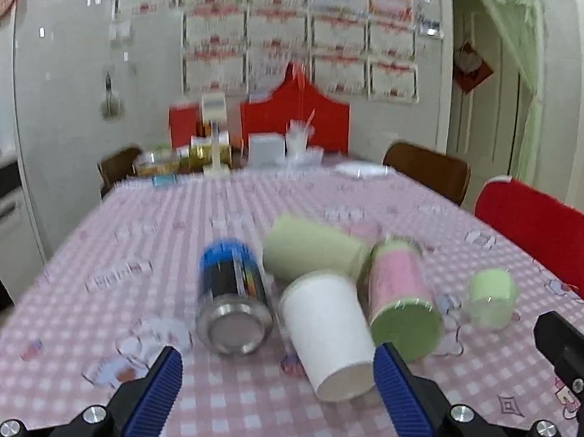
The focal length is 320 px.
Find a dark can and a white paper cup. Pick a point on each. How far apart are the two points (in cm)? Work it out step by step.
Dark can: at (234, 321), depth ≈ 25.5 cm
White paper cup: at (321, 314), depth ≈ 24.4 cm
Gap across the image ≈ 6.8 cm
Depth gap = 25.5 - 24.4 = 1.1 cm
Straight-line distance = √(gap across the image² + depth gap²) = √(6.8² + 1.1²) = 6.9 cm
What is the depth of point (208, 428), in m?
0.213
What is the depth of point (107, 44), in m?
0.958
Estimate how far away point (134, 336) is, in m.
0.296
